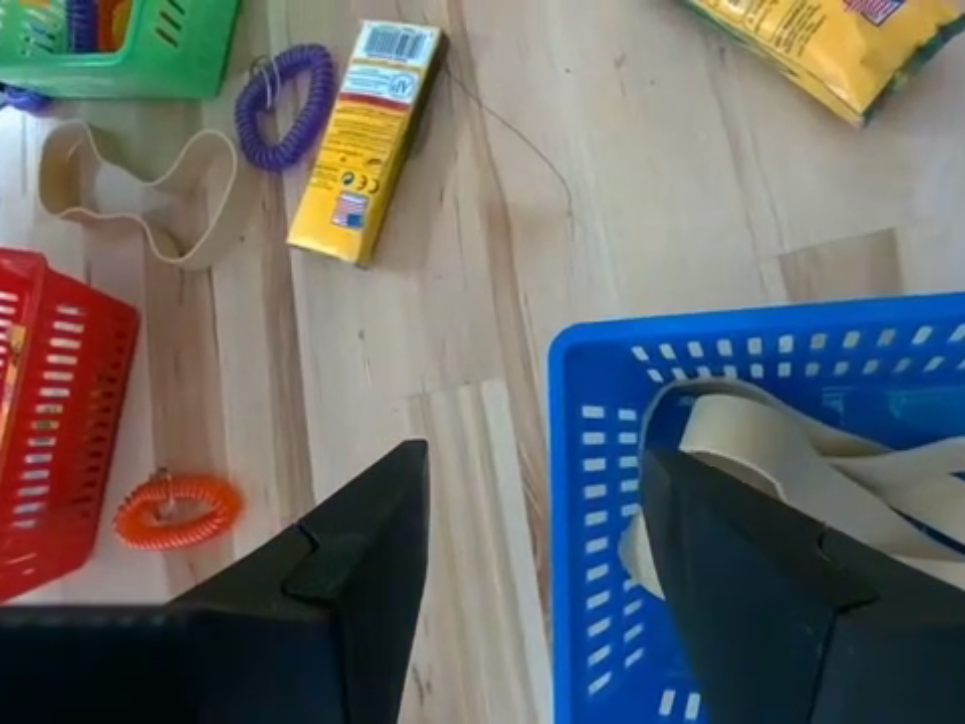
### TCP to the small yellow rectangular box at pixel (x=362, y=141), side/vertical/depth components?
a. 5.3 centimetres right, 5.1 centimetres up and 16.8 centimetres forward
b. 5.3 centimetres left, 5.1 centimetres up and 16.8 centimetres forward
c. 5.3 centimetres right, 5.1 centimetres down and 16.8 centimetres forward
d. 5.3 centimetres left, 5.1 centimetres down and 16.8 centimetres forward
b

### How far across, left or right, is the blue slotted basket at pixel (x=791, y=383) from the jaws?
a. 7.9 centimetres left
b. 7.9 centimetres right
b

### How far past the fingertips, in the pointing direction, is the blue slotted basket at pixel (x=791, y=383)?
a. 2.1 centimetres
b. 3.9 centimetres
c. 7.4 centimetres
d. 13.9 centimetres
c

